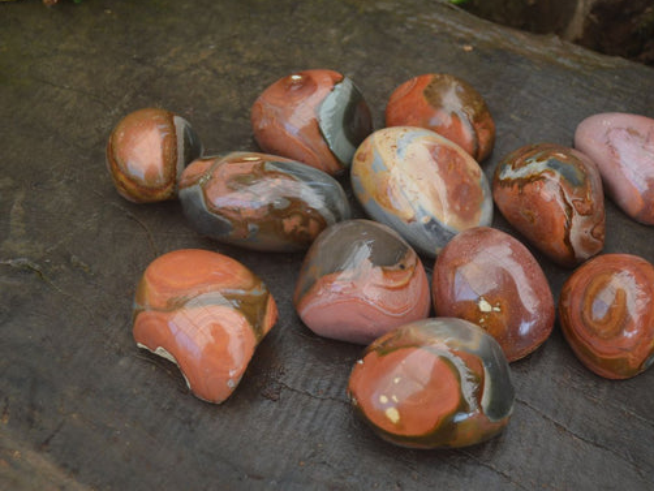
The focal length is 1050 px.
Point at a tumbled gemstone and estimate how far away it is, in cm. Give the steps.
Position in the image: (202, 318)
Edges: (163, 255), (240, 379)
Size in pixels = √((240 - 163)² + (379 - 255)²) = 146 px
Actual size ≈ 4.7 cm
Depth = focal length · actual size / size in pixels = 1050 · 4.7 / 146 = 33.8 cm
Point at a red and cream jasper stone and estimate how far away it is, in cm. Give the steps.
Position in the image: (433, 384)
Edges: (348, 384), (512, 386)
Size in pixels = √((512 - 348)² + (386 - 384)²) = 164 px
Actual size ≈ 5.1 cm
Depth = focal length · actual size / size in pixels = 1050 · 5.1 / 164 = 32.7 cm
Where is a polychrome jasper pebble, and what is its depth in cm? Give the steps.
Position in the image: (261, 201)
Edges: (179, 193), (349, 210)
Size in pixels = √((349 - 179)² + (210 - 193)²) = 171 px
Actual size ≈ 6.0 cm
Depth = focal length · actual size / size in pixels = 1050 · 6.0 / 171 = 36.8 cm
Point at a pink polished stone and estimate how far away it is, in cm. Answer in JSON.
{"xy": [646, 166], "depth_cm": 39.8}
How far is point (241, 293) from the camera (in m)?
0.345
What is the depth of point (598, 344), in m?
0.350
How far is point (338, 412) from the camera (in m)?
0.343
